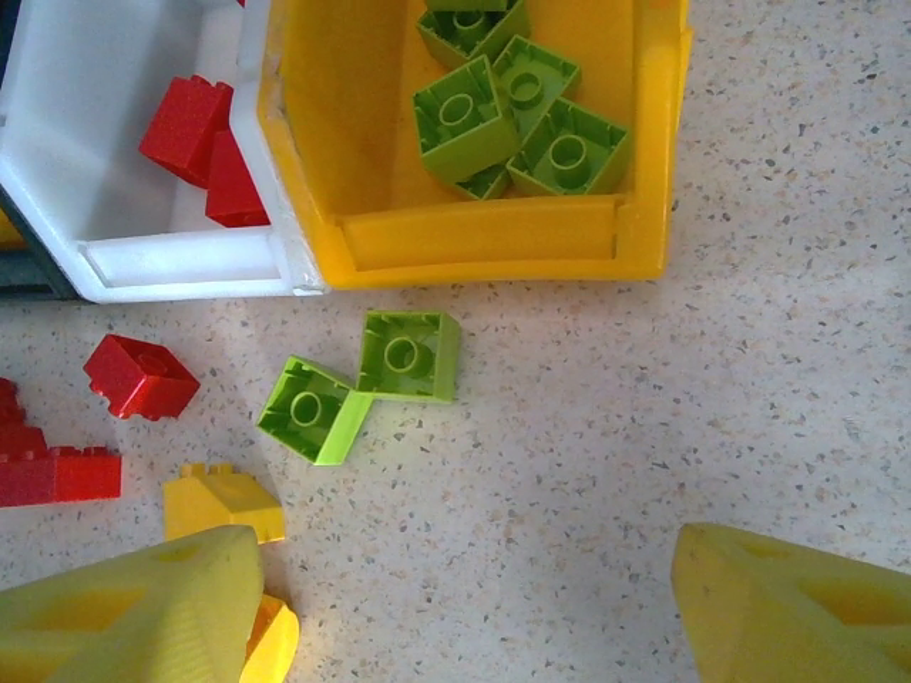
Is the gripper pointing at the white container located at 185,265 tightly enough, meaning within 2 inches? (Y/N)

N

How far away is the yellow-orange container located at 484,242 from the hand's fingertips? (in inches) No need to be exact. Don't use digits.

four inches

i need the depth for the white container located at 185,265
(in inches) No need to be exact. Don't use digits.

nine inches

